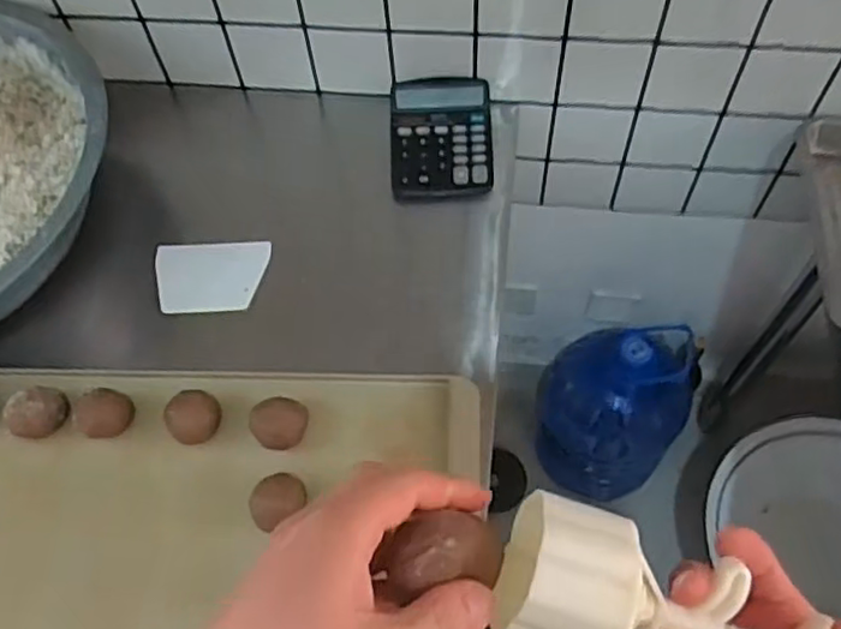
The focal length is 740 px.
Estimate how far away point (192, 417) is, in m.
0.67
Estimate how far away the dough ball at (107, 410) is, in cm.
68.8
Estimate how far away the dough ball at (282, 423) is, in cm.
68.4
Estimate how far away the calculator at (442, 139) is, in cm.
86.1
